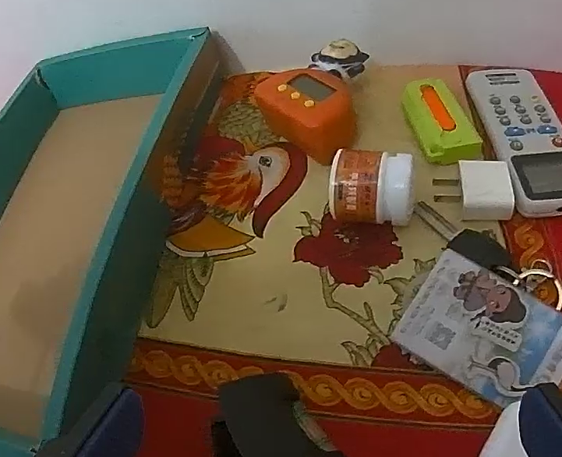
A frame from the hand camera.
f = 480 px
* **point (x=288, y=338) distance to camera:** 0.245 meters.
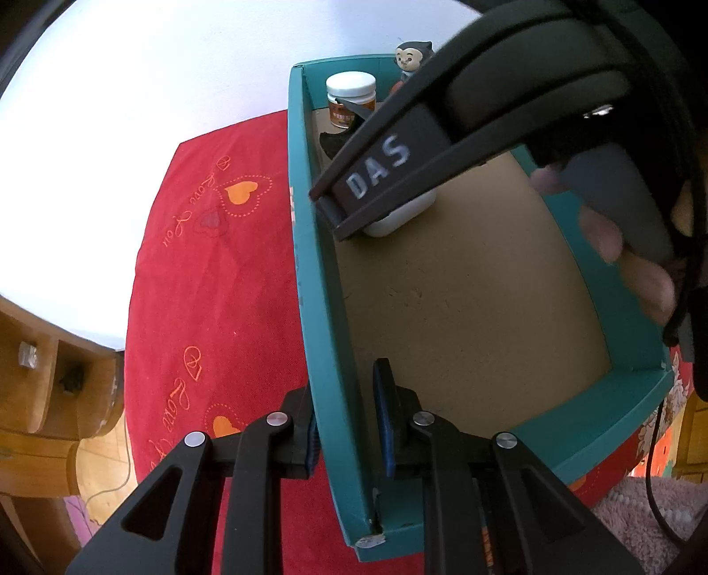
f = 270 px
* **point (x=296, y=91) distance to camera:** 0.150 meters.
